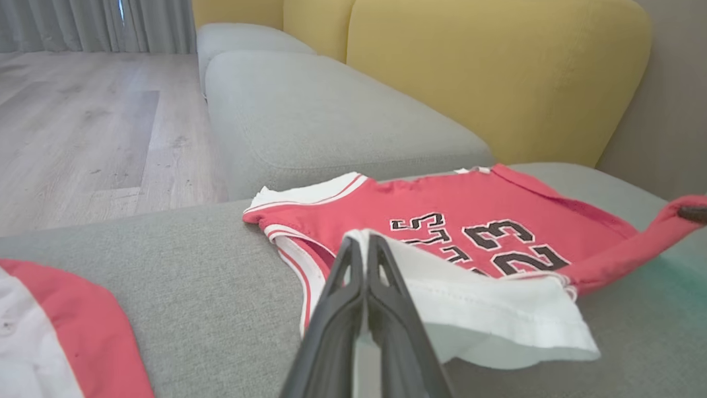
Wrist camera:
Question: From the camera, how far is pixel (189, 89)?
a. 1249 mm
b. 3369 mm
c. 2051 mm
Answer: c. 2051 mm

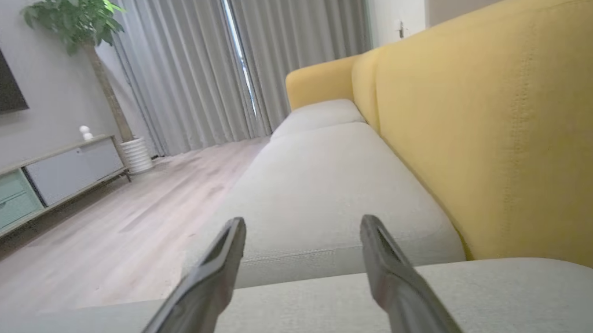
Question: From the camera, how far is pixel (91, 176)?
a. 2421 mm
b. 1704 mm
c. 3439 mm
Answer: a. 2421 mm

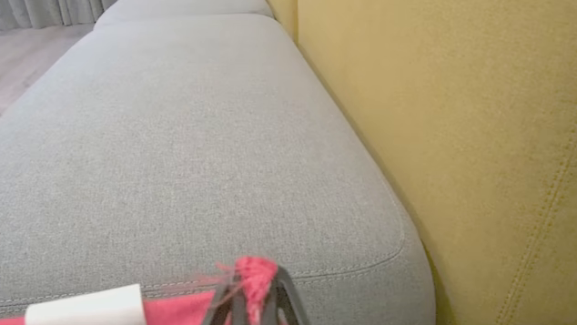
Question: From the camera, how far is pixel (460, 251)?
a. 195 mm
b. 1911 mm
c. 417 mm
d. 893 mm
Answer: c. 417 mm

